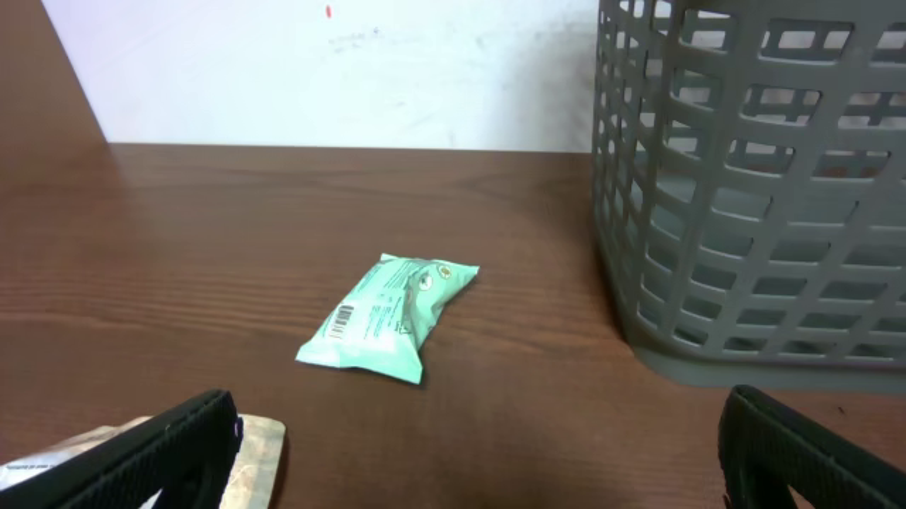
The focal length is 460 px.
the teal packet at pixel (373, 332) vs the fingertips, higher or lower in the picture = higher
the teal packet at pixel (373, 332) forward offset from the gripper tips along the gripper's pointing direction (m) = 0.171
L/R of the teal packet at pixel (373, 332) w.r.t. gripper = left
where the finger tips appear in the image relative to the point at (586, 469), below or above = above
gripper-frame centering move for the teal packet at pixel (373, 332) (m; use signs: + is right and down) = -0.052, 0.101
